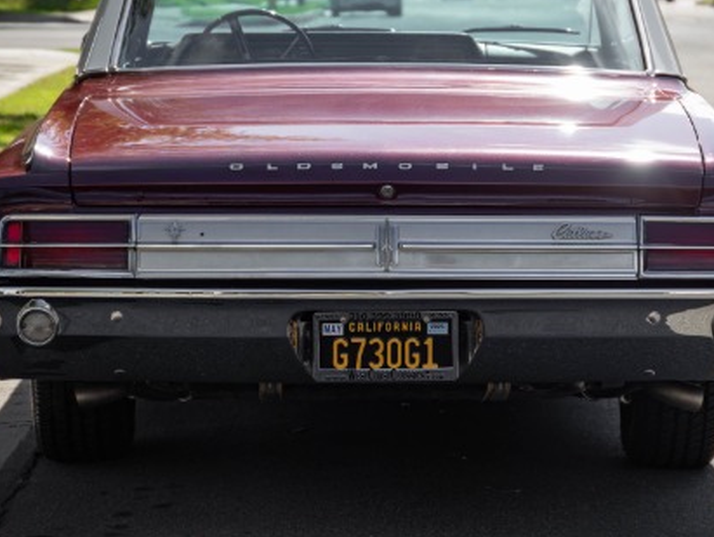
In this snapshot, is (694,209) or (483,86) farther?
(483,86)

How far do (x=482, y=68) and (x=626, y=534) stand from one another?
161cm

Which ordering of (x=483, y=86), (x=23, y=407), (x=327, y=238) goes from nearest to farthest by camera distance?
(x=327, y=238) → (x=483, y=86) → (x=23, y=407)

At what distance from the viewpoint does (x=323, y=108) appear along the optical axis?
5.57m

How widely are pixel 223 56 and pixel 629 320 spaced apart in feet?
6.75

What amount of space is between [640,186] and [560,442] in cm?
165

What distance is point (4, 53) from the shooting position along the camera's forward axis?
1002 inches

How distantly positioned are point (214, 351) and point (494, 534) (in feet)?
3.06

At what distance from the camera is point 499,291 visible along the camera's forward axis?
5070 mm

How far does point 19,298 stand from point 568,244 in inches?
54.5

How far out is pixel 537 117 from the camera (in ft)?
18.0

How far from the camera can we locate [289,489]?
590 centimetres

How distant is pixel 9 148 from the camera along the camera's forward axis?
5.56 metres

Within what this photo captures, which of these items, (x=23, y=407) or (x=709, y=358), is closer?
(x=709, y=358)

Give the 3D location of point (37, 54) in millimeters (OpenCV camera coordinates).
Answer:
(-3990, -2668, 25486)

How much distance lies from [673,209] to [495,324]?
53cm

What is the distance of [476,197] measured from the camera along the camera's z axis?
5060mm

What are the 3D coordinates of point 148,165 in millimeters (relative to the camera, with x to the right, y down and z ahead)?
(-521, -256, 5100)

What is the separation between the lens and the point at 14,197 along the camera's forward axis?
5.17 metres

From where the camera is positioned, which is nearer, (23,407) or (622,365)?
(622,365)

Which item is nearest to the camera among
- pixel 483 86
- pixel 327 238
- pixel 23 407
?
pixel 327 238

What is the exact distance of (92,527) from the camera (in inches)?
217

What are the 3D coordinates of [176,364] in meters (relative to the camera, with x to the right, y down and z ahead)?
(-0.46, 0.24, 5.18)
